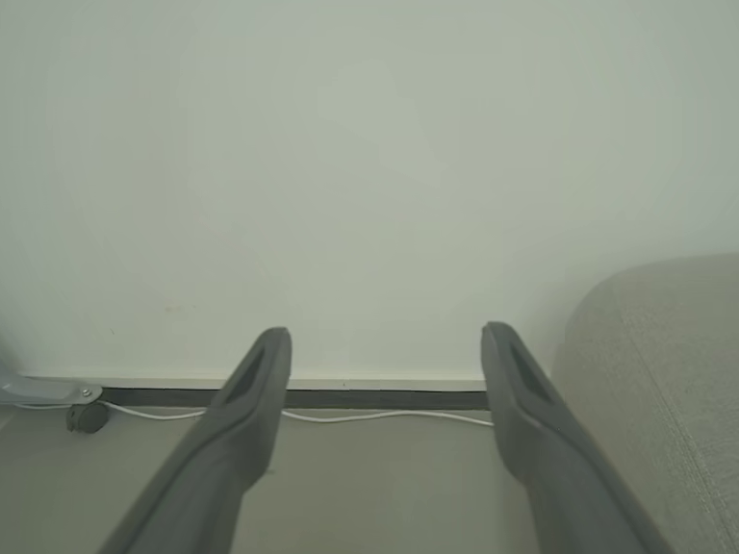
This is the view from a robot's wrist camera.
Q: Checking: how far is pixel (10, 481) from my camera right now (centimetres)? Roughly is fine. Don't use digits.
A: seventy-six centimetres
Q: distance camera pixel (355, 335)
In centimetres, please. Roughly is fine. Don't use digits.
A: seventy-four centimetres
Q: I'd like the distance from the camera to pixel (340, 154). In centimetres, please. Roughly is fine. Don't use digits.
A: fifty-nine centimetres
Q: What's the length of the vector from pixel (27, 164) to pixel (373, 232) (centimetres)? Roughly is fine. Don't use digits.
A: forty-nine centimetres
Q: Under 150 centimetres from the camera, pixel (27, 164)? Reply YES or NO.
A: YES
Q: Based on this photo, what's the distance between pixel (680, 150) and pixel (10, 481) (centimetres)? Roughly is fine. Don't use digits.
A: one hundred nine centimetres
